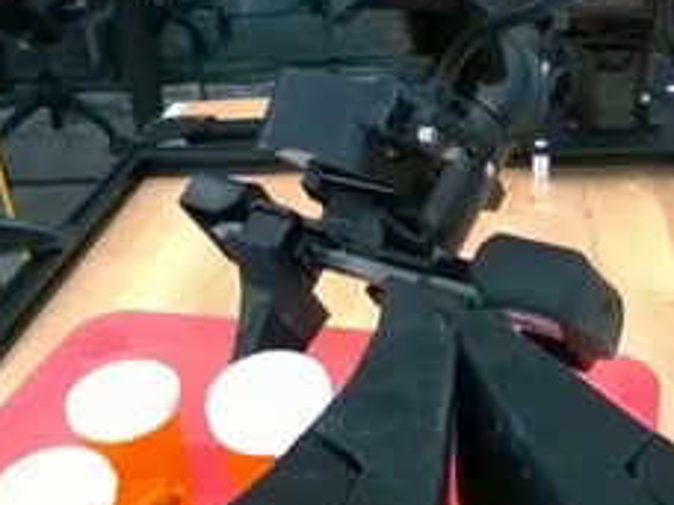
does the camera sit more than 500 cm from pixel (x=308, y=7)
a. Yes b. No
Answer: b
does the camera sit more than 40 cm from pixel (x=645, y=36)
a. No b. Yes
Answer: b
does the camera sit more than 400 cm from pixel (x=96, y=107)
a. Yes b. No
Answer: b
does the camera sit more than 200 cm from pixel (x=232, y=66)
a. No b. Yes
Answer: b
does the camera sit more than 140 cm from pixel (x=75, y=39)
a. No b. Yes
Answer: b
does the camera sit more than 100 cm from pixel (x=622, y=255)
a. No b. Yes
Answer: a
